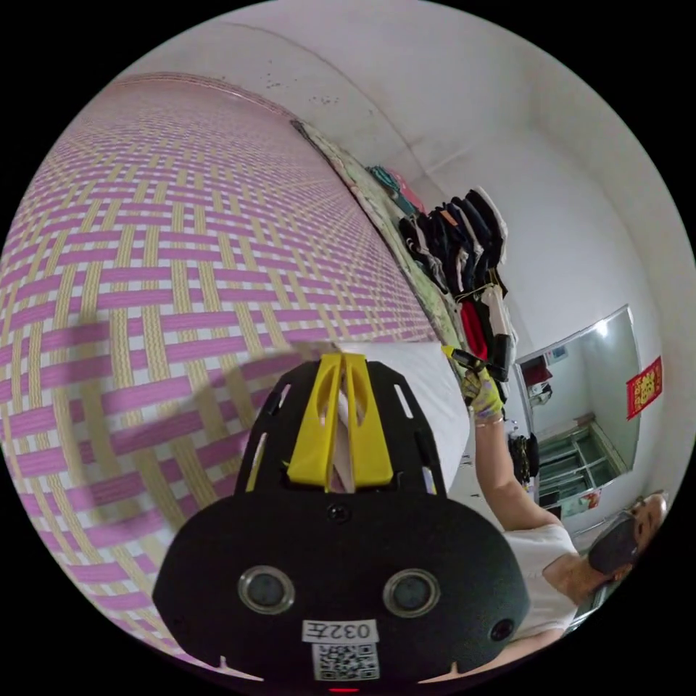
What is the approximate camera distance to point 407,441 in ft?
0.239

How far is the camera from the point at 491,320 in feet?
2.362

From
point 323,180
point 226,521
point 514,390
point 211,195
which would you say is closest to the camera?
point 226,521

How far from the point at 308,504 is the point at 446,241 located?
100.3 centimetres

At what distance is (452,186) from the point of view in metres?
1.690

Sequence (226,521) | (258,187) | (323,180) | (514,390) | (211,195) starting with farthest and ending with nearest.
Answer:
(514,390) → (323,180) → (258,187) → (211,195) → (226,521)

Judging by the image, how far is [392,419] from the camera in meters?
0.082

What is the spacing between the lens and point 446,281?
99.0cm

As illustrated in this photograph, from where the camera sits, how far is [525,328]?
4.999 feet

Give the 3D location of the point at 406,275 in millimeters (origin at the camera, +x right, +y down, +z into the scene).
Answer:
(220, -317, 761)

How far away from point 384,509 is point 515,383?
2.252 m

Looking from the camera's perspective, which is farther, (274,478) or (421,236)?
(421,236)

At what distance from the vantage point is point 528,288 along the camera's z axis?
4.708 feet

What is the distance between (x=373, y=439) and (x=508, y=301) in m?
2.205

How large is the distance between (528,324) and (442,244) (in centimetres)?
149.6

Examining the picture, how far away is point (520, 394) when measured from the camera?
159.2 cm

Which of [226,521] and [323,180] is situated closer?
[226,521]

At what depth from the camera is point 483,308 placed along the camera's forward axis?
757mm

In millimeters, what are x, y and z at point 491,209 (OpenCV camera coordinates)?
(656, -677, 665)

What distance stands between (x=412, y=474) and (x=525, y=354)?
7.424 ft

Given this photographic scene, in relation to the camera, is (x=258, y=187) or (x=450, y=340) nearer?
(x=258, y=187)

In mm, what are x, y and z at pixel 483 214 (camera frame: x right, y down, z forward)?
(628, -663, 703)

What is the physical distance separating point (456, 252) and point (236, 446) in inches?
41.42
